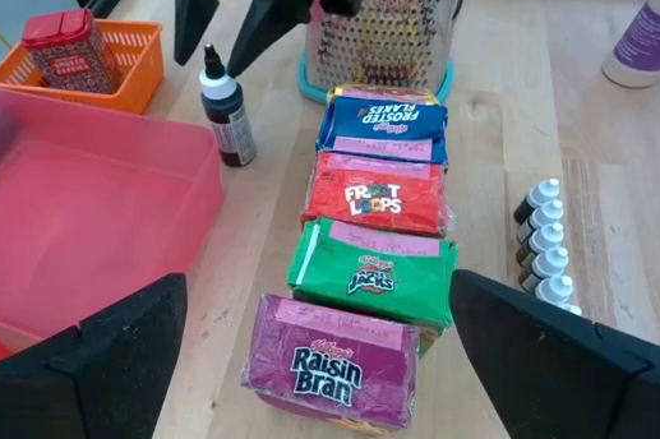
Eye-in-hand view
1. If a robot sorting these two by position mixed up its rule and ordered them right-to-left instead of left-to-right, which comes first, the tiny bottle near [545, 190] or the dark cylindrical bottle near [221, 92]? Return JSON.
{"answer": "the tiny bottle"}
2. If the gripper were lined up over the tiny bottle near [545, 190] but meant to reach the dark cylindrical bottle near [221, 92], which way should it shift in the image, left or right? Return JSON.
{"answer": "left"}
